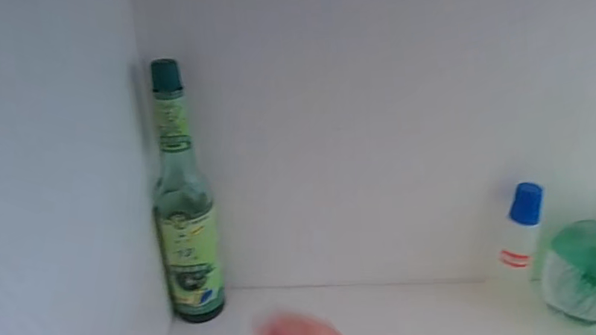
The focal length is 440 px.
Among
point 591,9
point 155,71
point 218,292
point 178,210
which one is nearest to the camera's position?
point 155,71

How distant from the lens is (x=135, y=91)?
359mm

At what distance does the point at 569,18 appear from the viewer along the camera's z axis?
32.34 inches

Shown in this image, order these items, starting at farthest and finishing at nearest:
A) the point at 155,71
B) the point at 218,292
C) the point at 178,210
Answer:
the point at 218,292 > the point at 178,210 > the point at 155,71

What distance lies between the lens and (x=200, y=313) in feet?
1.372

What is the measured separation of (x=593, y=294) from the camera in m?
0.408

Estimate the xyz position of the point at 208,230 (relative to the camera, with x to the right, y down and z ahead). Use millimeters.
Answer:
(-79, 55, 390)

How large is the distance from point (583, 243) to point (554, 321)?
82 mm

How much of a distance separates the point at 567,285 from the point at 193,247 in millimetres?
350

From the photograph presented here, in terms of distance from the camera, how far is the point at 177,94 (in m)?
0.349

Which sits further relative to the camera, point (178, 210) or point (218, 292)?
point (218, 292)

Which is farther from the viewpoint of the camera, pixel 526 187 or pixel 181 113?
pixel 526 187

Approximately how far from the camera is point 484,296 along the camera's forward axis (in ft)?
1.468

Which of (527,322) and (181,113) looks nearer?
(181,113)

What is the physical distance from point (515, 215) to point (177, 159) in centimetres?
30.3

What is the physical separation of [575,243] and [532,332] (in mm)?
97

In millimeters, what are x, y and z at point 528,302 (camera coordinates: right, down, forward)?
(224, 131, 430)

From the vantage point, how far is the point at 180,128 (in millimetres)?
353

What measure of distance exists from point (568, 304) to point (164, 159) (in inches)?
15.45

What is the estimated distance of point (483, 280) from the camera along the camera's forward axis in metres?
0.451

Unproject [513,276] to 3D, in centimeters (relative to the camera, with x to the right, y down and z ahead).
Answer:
(21.3, 10.9, 44.0)

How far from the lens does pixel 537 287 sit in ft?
1.406

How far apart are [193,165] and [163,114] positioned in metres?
0.052
